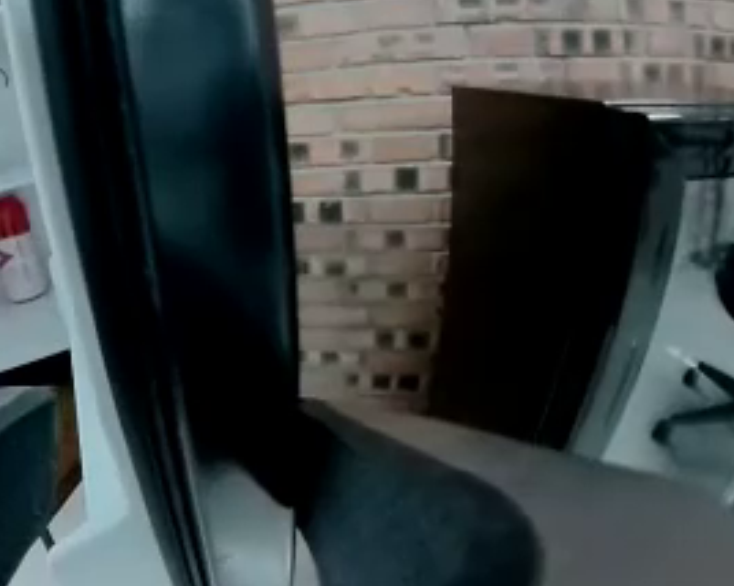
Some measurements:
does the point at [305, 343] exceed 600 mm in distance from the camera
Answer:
Yep
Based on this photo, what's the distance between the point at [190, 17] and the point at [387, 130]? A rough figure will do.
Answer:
roughly 765 mm
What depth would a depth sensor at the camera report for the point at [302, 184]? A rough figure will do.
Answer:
That's 805 mm.
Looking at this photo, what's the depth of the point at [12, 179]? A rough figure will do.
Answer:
Close to 348 mm.
